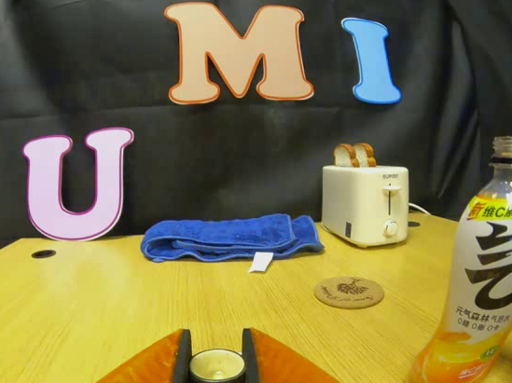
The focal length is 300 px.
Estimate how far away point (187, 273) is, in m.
0.436
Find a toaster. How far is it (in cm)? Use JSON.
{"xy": [366, 192], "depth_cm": 47.3}
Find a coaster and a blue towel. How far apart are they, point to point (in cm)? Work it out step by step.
Coaster: pixel (345, 292), depth: about 32.3 cm
Blue towel: pixel (213, 240), depth: about 53.2 cm
Gap across the image: about 16.9 cm
Depth gap = 53.2 - 32.3 = 20.9 cm
Total distance = sqrt(gap across the image^2 + depth gap^2) = sqrt(16.9^2 + 20.9^2) = 26.9 cm
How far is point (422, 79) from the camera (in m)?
0.649
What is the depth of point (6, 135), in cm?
61.5
